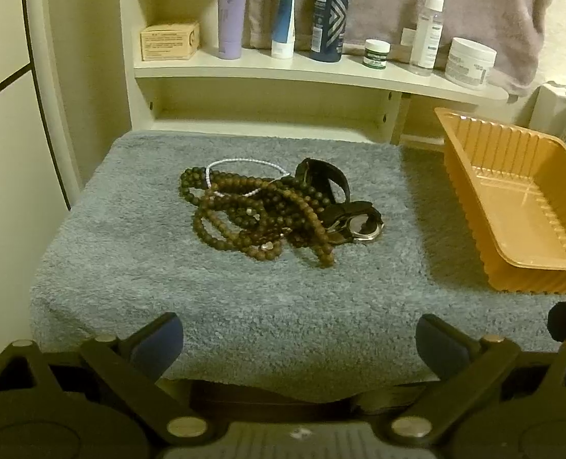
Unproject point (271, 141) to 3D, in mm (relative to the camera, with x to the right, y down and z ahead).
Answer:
(-14, -108, 461)

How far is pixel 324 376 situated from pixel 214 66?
345 millimetres

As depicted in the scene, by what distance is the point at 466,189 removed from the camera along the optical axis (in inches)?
13.93

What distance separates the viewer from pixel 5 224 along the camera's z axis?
41.2 centimetres

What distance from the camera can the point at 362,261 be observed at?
321 mm

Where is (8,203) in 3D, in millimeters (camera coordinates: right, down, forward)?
(-370, -33, 417)

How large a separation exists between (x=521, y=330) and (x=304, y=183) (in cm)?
23.8

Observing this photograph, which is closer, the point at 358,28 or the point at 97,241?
the point at 97,241

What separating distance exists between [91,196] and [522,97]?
2.002 feet

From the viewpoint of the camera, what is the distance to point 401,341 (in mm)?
275

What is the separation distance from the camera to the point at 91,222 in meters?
0.336

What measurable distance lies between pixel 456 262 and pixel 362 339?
12.4 cm

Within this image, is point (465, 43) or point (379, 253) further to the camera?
point (465, 43)

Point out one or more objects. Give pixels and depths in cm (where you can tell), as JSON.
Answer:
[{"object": "black-strap watch", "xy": [351, 220]}, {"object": "grey towel", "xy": [233, 310], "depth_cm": 27.8}, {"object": "thin white bead strand", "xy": [238, 164]}]

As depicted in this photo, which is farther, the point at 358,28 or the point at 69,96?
the point at 69,96

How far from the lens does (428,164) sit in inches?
17.60

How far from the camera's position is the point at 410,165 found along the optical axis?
0.442 meters

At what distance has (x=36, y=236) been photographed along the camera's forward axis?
0.495 meters
